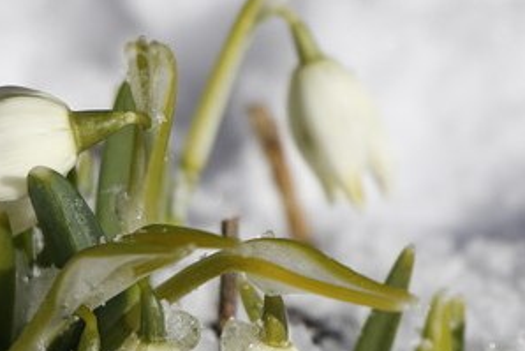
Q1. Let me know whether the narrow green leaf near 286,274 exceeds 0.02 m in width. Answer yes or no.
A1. no

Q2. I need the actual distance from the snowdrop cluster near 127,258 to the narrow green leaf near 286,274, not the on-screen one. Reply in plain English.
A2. The distance from the snowdrop cluster near 127,258 to the narrow green leaf near 286,274 is 0.024 m.

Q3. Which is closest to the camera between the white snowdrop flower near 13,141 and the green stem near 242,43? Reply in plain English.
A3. The white snowdrop flower near 13,141 and the green stem near 242,43 differ in depth, and the closer of them is the white snowdrop flower.

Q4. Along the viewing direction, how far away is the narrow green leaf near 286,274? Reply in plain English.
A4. The range from the camera to the narrow green leaf near 286,274 is 0.309 m.

